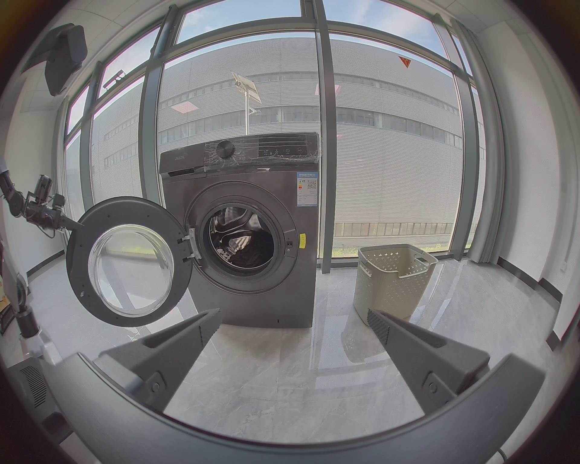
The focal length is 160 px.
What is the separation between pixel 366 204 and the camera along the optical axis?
108.5 centimetres

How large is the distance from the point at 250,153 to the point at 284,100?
2.680 feet

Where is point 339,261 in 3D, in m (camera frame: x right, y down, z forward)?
(0.390, 0.236, 1.218)

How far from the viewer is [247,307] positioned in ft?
2.131

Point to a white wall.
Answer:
[532,180]

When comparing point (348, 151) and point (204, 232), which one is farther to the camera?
point (348, 151)

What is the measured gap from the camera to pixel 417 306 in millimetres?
728

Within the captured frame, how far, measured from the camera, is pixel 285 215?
1.693 feet

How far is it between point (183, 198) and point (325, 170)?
0.804m

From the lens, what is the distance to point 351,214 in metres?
1.112

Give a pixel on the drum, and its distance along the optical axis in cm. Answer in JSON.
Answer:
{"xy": [242, 242], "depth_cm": 61.3}

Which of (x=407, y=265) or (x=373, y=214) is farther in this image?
(x=373, y=214)

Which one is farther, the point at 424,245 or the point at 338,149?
the point at 424,245

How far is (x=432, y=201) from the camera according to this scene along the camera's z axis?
106.3cm

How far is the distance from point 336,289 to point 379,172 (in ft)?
2.865

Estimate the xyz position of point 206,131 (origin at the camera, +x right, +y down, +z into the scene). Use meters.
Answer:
(-0.635, -0.757, 0.976)

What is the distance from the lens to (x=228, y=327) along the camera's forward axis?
0.695 meters

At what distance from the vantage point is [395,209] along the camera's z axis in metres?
1.094

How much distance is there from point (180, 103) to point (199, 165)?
1111 mm
